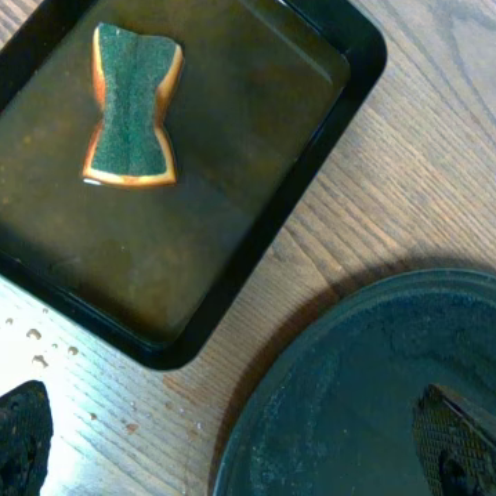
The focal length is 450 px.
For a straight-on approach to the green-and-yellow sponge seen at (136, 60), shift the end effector 59 millimeters left and 55 millimeters up.
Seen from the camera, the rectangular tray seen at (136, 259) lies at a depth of 294 millimeters.
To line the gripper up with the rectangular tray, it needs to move 63 millimeters left.
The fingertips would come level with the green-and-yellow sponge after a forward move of 222 millimeters.
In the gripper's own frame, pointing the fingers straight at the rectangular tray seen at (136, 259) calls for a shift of 63 millimeters left and 64 millimeters down.
